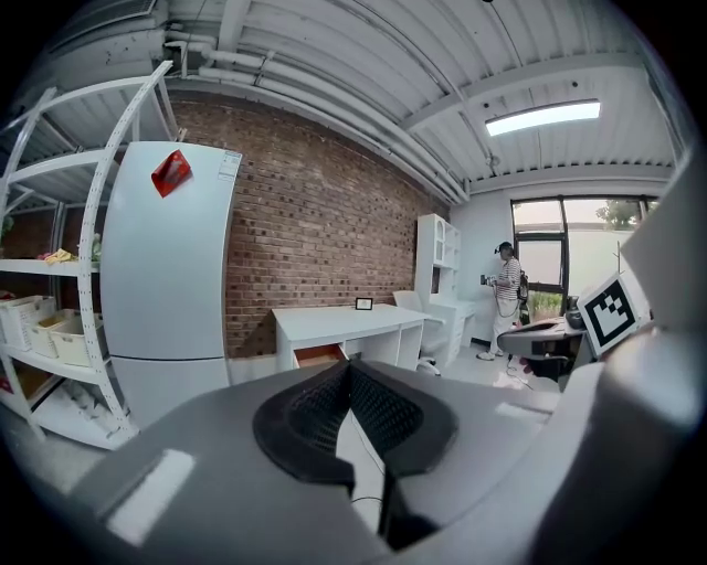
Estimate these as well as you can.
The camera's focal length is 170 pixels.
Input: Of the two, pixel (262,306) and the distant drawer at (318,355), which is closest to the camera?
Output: That's the distant drawer at (318,355).
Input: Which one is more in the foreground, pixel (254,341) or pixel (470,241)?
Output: pixel (254,341)
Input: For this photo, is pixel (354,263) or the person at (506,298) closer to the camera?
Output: Pixel (354,263) is nearer.
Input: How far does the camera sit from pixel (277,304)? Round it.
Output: It's roughly 1.2 meters from the lens.
